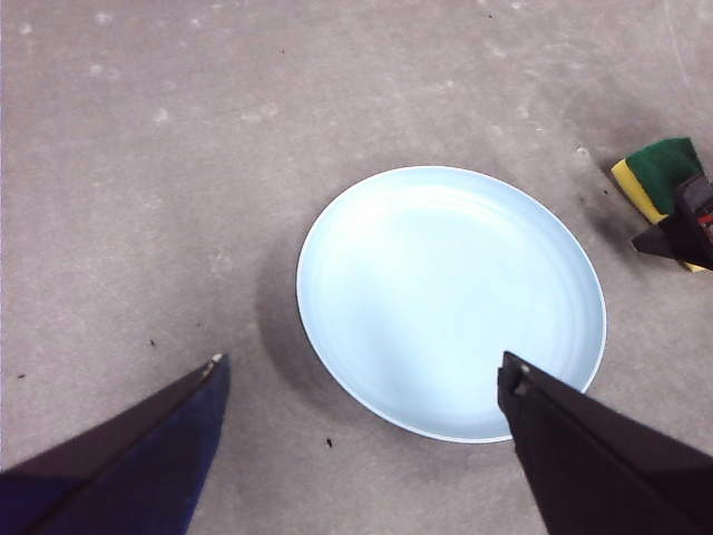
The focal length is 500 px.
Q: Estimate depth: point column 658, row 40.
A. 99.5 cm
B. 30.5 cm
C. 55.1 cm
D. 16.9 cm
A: C
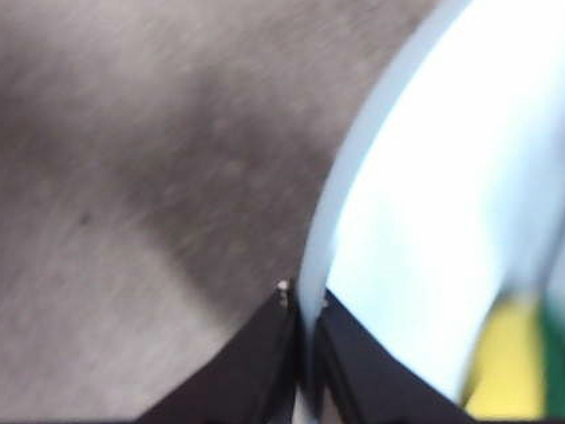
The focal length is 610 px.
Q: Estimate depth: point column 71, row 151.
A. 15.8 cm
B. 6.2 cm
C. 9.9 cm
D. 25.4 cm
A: D
